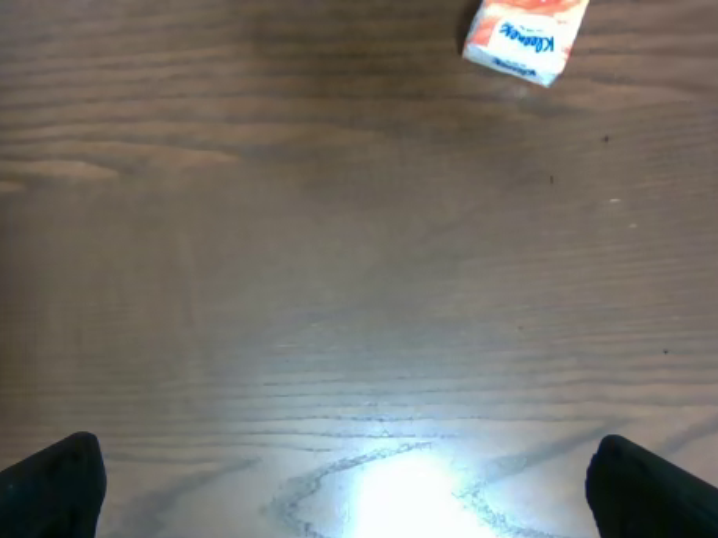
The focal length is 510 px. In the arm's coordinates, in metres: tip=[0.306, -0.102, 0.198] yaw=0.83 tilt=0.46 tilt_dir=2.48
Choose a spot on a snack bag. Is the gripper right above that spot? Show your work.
Snack bag: pixel (521, 38)
Spot straight below the gripper: (354, 340)
Offset right in the picture ≈ 0.087 m
Offset up in the picture ≈ 0.164 m
Picture right, in the arm's axes = (cos(yaw), sin(yaw)) = (cos(0.83), sin(0.83)) = (0.675, 0.738)
Picture up, in the arm's axes = (-sin(yaw), cos(yaw)) = (-0.738, 0.675)
Move = offset right * picture right + offset up * picture up = 0.087 * (0.675, 0.738) + 0.164 * (-0.738, 0.675) = (-0.062, 0.175) m
Target = tip + move = (0.306, -0.102) + (-0.062, 0.175) = (0.244, 0.073) m
Distance to move = sqrt((-0.062)^2 + 0.175^2) = 0.186 m
Lined up (within 0.02 m)? 0.186 >= 0.02, so no
